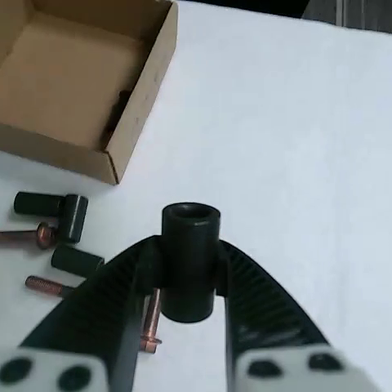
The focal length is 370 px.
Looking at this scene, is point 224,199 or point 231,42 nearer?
point 224,199

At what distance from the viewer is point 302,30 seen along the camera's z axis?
38.2 centimetres

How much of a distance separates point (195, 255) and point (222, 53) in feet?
0.978

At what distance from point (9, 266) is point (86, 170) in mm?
91

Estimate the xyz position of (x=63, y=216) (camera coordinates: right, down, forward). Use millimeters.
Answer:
(-98, 15, 274)

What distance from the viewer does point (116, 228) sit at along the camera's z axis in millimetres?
291

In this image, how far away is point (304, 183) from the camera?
316 mm

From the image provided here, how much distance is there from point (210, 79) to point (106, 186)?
0.146 meters

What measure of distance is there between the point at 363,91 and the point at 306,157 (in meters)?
0.098

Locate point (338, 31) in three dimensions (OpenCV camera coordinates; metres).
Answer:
(0.149, -0.172, 0.384)

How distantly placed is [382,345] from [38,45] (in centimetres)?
39.4

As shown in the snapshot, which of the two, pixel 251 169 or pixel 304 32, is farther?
pixel 304 32

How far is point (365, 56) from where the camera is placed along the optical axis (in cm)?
37.4

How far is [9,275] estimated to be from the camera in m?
0.272

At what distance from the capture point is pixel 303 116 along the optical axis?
0.343 metres

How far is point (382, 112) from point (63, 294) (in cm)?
32.1

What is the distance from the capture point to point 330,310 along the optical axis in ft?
0.899

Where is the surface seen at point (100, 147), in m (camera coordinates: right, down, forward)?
(-0.082, -0.042, 0.317)

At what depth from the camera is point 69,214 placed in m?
0.273

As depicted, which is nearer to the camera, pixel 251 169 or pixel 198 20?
pixel 251 169

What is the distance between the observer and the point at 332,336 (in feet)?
0.874
